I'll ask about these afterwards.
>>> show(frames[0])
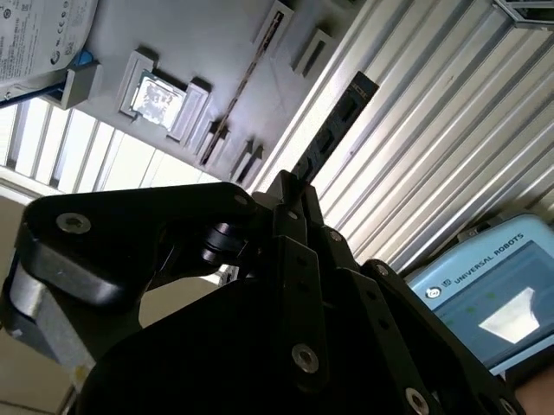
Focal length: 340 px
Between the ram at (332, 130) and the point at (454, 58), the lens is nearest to the ram at (332, 130).
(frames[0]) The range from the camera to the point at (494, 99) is 29.9 cm.
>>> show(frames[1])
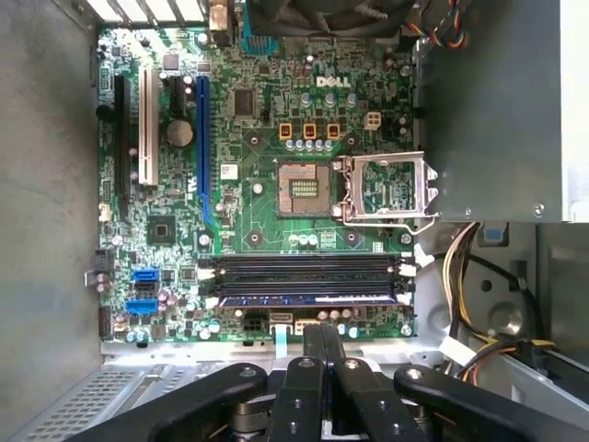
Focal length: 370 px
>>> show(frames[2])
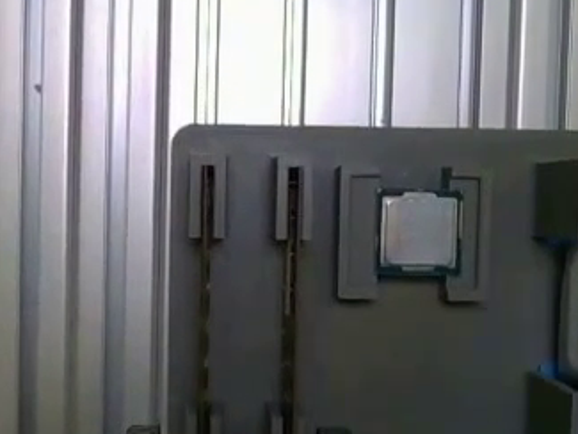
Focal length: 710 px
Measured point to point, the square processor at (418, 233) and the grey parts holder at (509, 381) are 8.0 cm apart.
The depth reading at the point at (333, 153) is 31.5 cm.
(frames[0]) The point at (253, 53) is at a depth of 27.2 cm.
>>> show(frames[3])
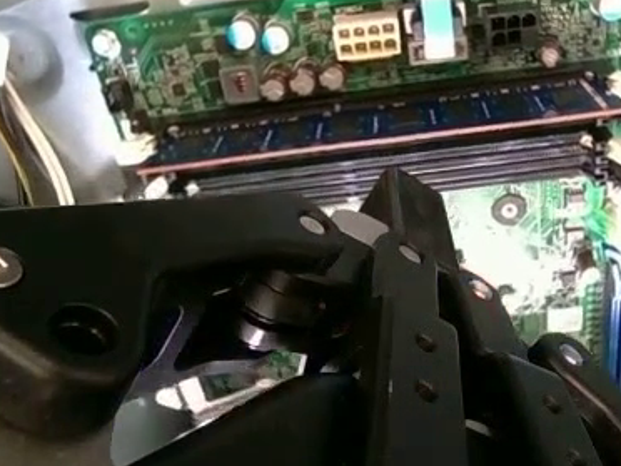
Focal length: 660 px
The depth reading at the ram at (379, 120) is 18.7 cm.
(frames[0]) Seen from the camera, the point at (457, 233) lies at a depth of 37.6 cm.
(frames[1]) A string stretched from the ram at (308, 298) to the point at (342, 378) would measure 16.3 cm.
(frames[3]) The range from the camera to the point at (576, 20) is 18.9 cm.
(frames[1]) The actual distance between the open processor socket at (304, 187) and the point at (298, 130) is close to 4.5 cm.
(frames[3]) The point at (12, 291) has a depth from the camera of 7.2 cm.
